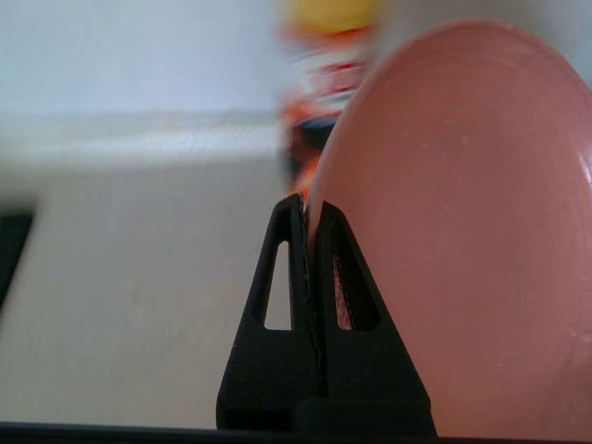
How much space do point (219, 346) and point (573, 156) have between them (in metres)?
0.252

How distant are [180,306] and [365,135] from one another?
226 millimetres

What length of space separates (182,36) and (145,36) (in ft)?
0.100

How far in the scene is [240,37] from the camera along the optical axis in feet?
1.077

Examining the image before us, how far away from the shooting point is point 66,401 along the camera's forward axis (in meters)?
0.277

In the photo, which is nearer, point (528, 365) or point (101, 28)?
point (528, 365)

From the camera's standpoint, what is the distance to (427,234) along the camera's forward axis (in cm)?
17.9

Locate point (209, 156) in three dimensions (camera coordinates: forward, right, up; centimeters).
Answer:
(40.0, -8.8, 6.6)

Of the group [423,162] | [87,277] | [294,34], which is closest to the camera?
[423,162]

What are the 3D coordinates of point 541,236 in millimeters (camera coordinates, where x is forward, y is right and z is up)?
(210, 122, -7)

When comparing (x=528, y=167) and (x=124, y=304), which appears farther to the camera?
(x=124, y=304)

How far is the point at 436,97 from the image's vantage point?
0.566 ft

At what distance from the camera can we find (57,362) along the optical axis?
0.290 meters

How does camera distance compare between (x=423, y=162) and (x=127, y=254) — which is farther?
(x=127, y=254)

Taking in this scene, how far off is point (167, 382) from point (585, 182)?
0.287 metres

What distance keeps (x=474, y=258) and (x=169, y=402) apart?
225 mm

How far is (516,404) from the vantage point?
190mm

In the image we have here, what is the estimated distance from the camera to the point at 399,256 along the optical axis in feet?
0.557

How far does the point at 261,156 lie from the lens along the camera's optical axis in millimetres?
401

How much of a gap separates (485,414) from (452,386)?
0.069 feet

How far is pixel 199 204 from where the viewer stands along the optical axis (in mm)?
369

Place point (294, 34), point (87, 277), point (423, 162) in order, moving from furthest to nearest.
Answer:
1. point (87, 277)
2. point (294, 34)
3. point (423, 162)

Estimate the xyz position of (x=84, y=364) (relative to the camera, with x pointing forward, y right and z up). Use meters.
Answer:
(0.290, -0.161, -0.109)
